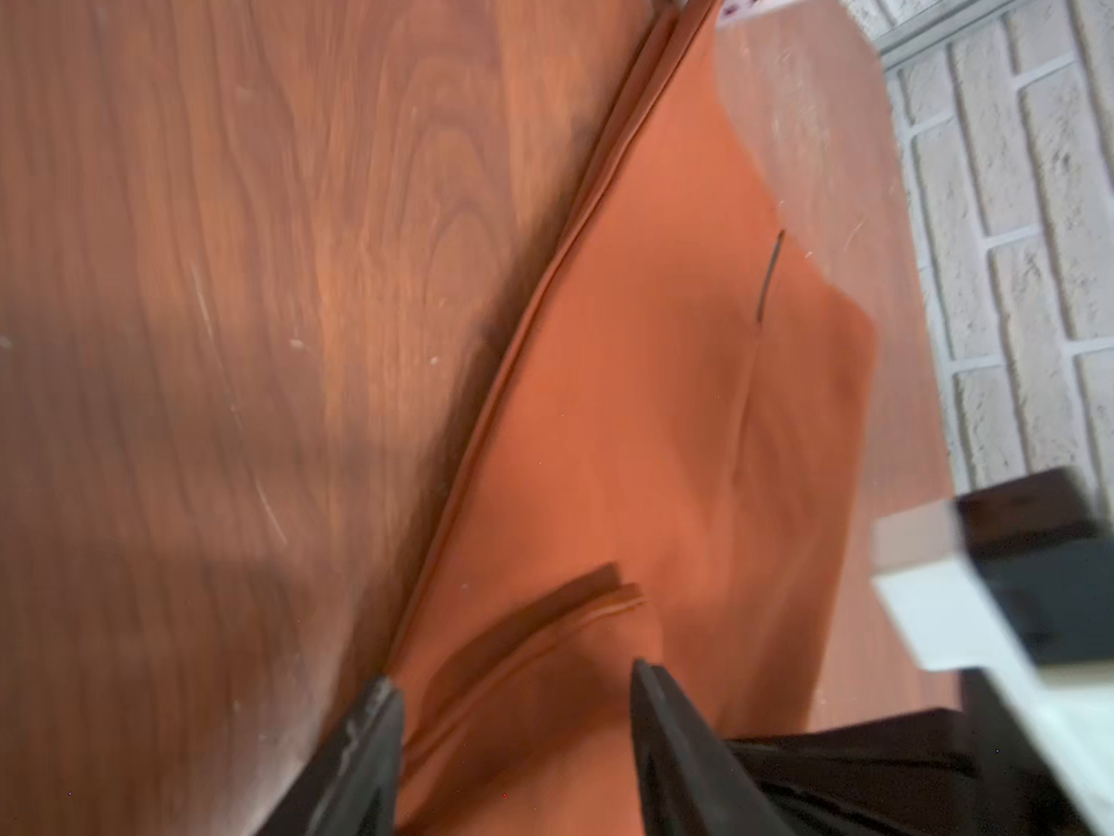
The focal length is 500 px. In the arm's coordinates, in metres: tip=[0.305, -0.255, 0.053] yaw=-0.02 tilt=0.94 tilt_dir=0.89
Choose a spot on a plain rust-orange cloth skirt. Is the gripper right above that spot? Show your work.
Plain rust-orange cloth skirt: pixel (645, 525)
Spot straight below the gripper: (422, 645)
Offset right in the image ~ 0.077 m
Offset up in the image ~ 0.027 m
Image right, in the arm's axes = (cos(yaw), sin(yaw)) = (cos(-0.02), sin(-0.02)) = (1.000, -0.020)
Image up, in the arm's axes = (-sin(yaw), cos(yaw)) = (0.020, 1.000)
Move = offset right * image right + offset up * image up = 0.077 * (1.000, -0.020) + 0.027 * (0.020, 1.000) = (0.078, 0.025) m
Target = tip + move = (0.305, -0.255) + (0.078, 0.025) = (0.383, -0.230) m
Length of the move = sqrt(0.078**2 + 0.025**2) = 0.082 m
Lined up (within 0.02 m)? 0.082 >= 0.02, so no
